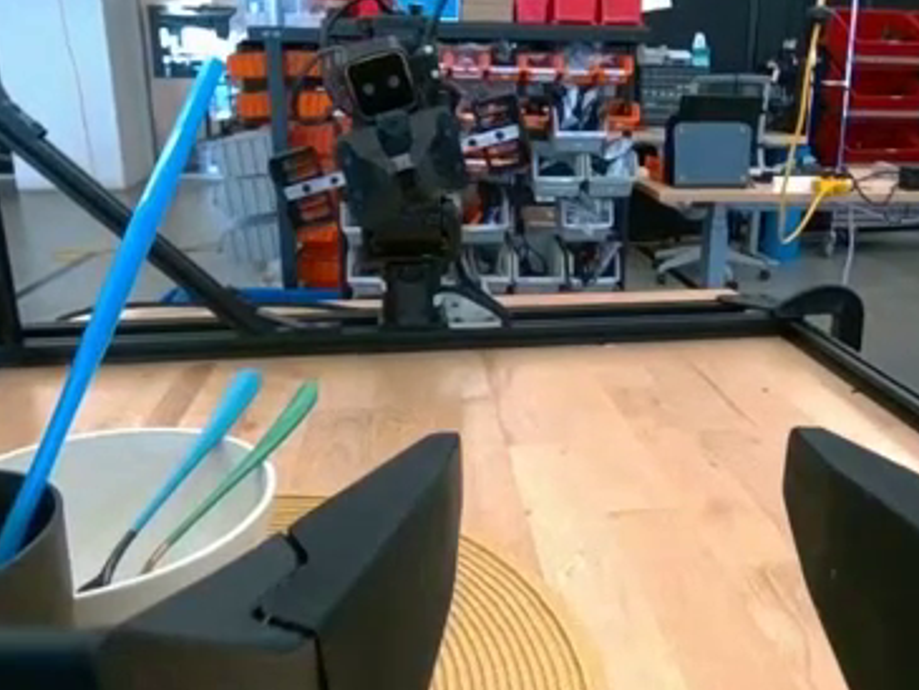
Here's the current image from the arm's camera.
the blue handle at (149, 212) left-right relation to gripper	left
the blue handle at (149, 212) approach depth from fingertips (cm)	14.2
